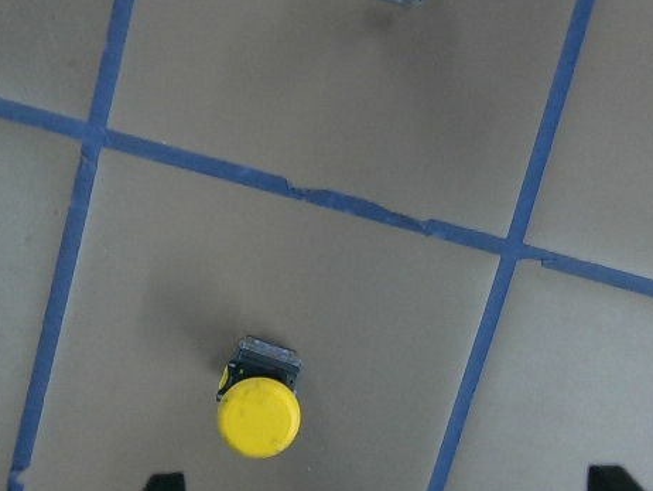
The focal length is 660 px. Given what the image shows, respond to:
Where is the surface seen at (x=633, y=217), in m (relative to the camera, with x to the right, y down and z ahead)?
(0.177, -0.016, 0.377)

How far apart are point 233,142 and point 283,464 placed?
18.9cm

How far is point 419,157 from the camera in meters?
0.363

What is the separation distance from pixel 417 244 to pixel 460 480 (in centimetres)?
14.8

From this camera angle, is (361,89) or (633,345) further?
(633,345)

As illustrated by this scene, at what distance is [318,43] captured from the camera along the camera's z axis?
13.78 inches

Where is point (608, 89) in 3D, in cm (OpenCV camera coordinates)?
(15.7, -8.6, 36.4)

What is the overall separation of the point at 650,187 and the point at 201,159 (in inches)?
10.02

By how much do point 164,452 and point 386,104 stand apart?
0.771 feet

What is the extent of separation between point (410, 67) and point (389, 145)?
0.043 metres

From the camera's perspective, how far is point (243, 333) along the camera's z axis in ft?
1.225

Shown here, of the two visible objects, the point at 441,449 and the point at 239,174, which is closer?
the point at 239,174

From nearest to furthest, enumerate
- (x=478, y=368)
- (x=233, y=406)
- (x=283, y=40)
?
1. (x=233, y=406)
2. (x=283, y=40)
3. (x=478, y=368)

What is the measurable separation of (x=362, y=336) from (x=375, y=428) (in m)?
0.057

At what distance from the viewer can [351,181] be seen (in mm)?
363

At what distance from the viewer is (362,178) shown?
363 mm

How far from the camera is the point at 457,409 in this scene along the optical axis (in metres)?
0.389

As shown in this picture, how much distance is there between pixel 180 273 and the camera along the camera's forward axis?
1.199ft

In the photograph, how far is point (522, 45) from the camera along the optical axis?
356 millimetres

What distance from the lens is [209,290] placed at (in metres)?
0.368

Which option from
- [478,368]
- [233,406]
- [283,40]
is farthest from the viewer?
[478,368]

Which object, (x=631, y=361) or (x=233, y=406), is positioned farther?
(x=631, y=361)

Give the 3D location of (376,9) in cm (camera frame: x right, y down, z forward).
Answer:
(2.7, -12.5, 34.8)
